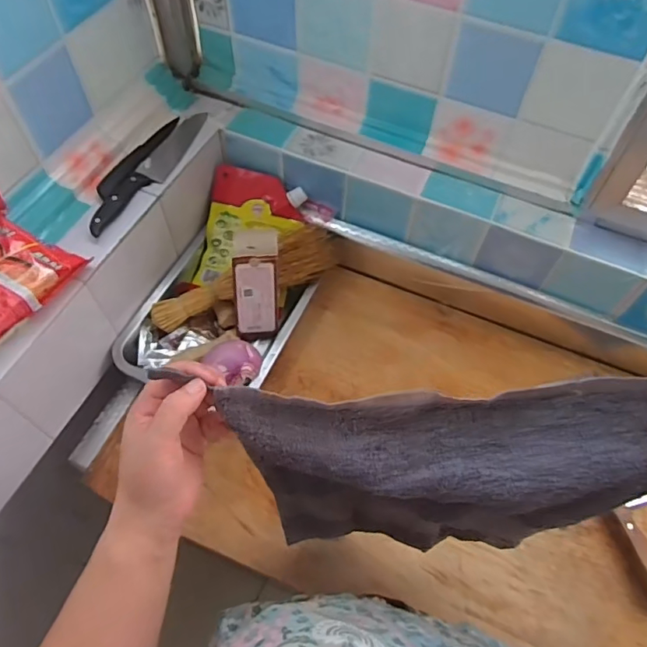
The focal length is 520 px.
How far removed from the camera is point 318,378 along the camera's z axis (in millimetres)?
725

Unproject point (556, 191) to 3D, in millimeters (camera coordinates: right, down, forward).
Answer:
(298, -169, 659)

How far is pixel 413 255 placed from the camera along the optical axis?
0.739m

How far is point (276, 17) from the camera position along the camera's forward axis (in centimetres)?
70.3

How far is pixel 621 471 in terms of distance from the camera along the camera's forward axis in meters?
0.377

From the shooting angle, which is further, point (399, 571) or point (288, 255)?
point (288, 255)

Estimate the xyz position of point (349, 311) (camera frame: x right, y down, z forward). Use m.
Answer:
(0.041, -0.019, 0.783)

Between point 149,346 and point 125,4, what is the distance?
1.424 ft

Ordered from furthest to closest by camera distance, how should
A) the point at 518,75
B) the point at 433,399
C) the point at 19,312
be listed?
the point at 518,75 > the point at 19,312 > the point at 433,399

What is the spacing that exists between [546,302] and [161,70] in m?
0.634

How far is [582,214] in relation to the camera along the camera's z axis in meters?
0.652

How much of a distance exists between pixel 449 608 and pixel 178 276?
563 mm

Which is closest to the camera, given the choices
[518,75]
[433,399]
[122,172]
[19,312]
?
[433,399]

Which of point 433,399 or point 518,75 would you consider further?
point 518,75

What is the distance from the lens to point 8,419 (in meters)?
0.559

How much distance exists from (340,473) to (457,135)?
48.6 centimetres

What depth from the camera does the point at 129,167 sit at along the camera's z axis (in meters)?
0.687

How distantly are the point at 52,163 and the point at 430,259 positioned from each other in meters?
0.499

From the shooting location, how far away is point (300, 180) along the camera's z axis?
2.466 feet

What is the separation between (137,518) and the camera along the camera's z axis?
359mm

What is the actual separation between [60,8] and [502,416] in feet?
2.027

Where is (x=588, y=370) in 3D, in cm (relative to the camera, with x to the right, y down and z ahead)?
(38.6, 6.9, 74.3)
